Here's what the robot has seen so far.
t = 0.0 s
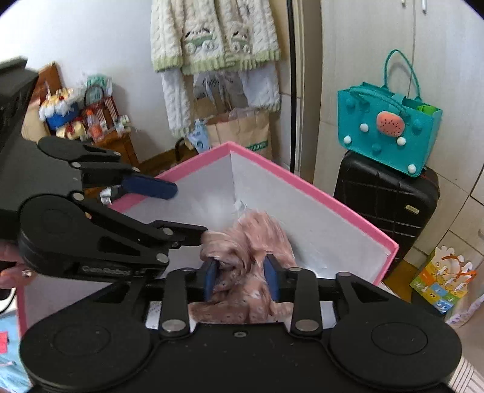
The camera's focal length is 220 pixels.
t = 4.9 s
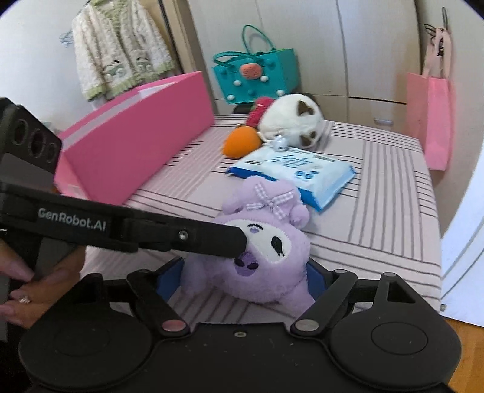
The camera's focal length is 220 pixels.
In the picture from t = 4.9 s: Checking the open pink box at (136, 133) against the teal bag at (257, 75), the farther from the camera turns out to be the teal bag.
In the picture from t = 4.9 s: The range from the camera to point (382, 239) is 162 millimetres.
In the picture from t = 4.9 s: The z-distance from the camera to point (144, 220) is 87 millimetres.
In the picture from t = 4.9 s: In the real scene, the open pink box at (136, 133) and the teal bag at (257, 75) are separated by 682 millimetres, point to point.
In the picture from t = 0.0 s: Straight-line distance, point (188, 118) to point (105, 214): 960 millimetres.
